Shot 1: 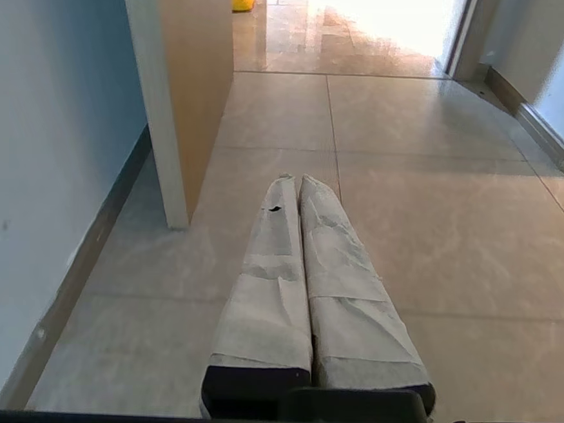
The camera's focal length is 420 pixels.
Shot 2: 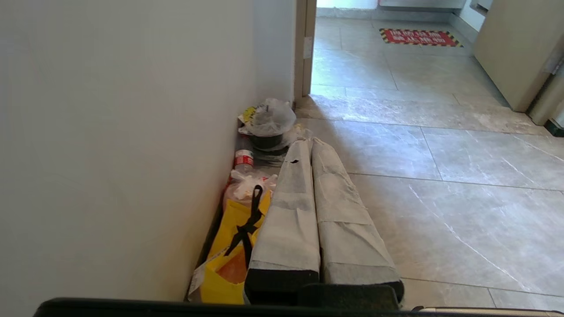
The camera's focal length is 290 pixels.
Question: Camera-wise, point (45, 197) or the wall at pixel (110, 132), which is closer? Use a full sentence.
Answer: Of the two, point (45, 197) and the wall at pixel (110, 132), the one nearest the camera is point (45, 197).

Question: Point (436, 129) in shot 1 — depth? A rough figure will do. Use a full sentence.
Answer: Point (436, 129) in shot 1 appears at a camera distance of 156 cm.

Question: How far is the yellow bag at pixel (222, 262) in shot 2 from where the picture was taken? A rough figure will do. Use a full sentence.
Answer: From where the picture was taken, the yellow bag at pixel (222, 262) in shot 2 is about 59 cm away.

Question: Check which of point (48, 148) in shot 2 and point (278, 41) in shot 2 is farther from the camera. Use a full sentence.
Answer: Ranking point (48, 148) in shot 2 and point (278, 41) in shot 2 by depth, the farther comes out as point (278, 41) in shot 2.

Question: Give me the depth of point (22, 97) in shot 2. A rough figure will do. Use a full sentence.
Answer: Point (22, 97) in shot 2 has a depth from the camera of 28 cm.

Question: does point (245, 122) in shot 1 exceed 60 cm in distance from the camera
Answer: yes

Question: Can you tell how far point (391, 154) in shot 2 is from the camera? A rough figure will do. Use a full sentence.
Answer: Point (391, 154) in shot 2 appears at a camera distance of 121 cm.

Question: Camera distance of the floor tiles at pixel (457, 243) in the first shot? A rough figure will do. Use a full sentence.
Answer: The z-distance from the camera to the floor tiles at pixel (457, 243) in the first shot is 111 cm.

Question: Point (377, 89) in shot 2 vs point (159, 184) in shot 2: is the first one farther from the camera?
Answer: yes

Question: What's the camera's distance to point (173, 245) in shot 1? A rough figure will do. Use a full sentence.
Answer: The z-distance from the camera to point (173, 245) in shot 1 is 106 cm.

